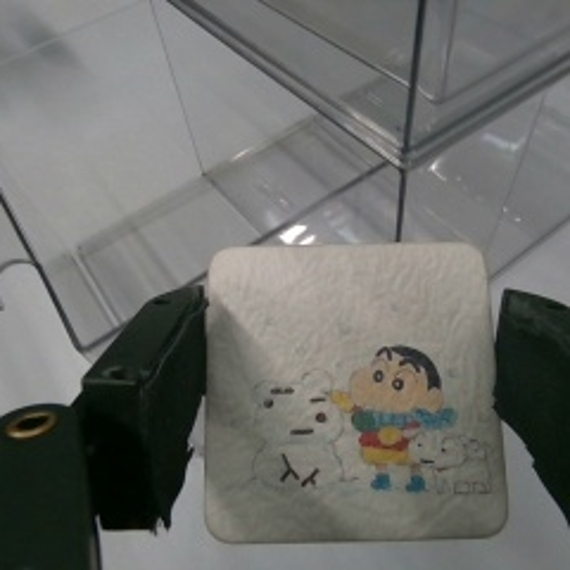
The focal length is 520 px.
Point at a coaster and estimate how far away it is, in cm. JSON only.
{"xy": [352, 428], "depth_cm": 9.2}
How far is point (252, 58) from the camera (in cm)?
17.1
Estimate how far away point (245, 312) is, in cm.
10.1
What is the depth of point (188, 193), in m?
0.294
